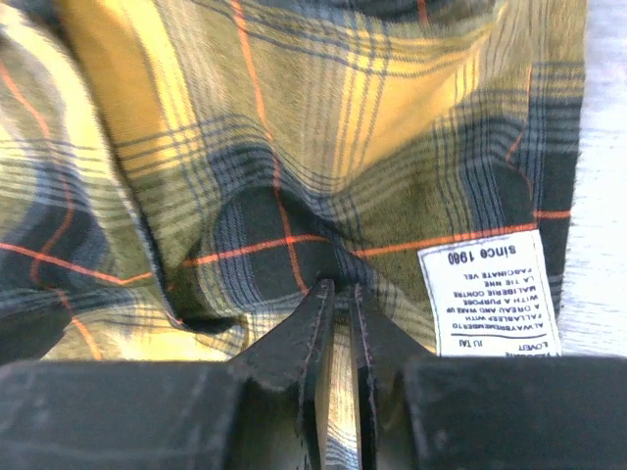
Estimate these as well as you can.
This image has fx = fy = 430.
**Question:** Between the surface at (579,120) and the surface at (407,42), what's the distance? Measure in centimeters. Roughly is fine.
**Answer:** 6 cm.

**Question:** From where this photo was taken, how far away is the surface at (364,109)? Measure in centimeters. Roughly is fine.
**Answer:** 12 cm.

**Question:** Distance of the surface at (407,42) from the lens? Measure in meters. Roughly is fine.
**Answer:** 0.11 m.

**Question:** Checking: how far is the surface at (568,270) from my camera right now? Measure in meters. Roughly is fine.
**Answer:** 0.15 m.

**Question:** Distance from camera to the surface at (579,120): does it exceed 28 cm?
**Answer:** No.

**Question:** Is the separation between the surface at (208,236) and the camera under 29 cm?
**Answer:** Yes.

